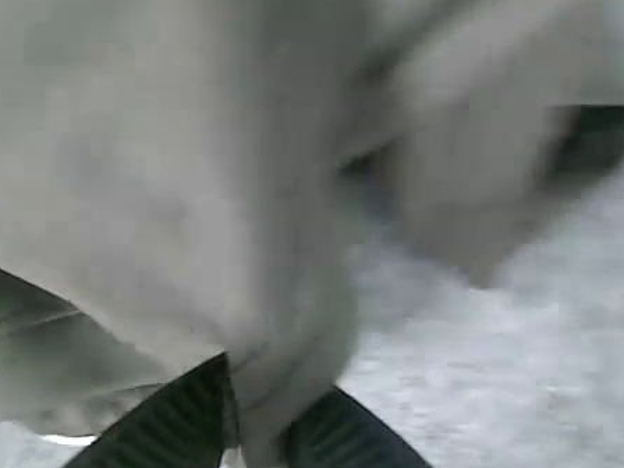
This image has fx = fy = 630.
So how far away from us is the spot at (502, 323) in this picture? I'd say 180 millimeters.
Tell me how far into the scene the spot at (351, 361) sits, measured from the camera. Roughly 183 millimeters from the viewpoint.
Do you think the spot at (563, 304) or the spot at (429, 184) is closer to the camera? The spot at (429, 184) is nearer.
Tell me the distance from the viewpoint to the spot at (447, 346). Close to 183 millimeters.
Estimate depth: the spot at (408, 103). The spot at (408, 103) sits about 145 millimeters away.
